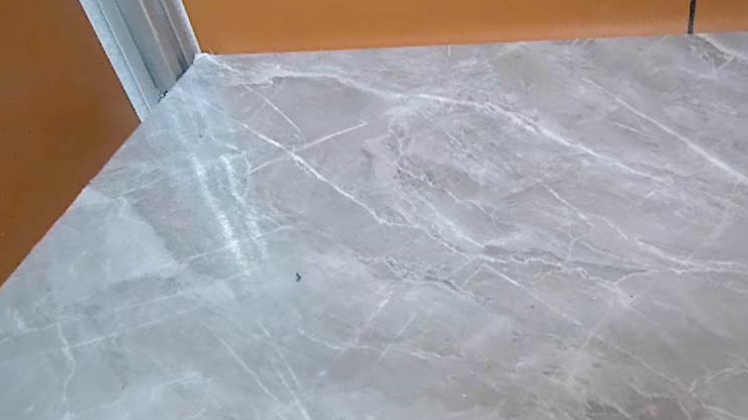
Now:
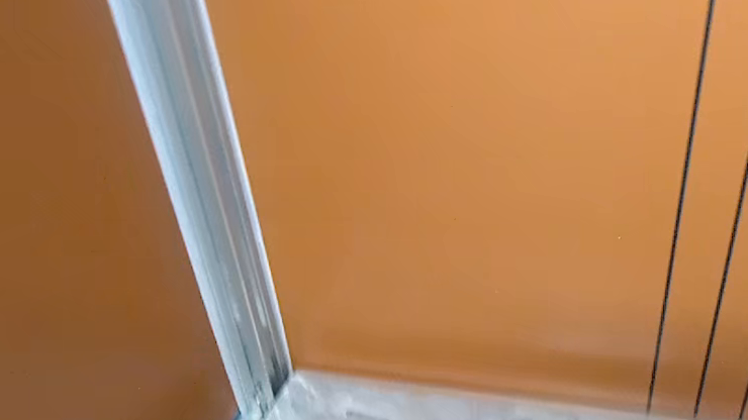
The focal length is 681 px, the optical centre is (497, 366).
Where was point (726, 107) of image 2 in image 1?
out of view
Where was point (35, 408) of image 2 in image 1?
out of view
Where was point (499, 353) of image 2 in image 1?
out of view
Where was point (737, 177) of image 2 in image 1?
out of view
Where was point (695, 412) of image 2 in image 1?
out of view
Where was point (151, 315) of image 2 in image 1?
out of view
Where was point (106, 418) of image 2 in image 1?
out of view
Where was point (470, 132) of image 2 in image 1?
out of view
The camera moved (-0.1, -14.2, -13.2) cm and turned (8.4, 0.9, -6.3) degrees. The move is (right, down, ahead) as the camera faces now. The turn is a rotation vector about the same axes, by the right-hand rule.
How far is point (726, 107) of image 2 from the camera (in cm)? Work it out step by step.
Match in image 1: out of view, so can't triangulate
Depth ≈ 42.0 cm
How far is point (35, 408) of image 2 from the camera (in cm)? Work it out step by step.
Match in image 1: out of view, so can't triangulate
Depth ≈ 38.4 cm
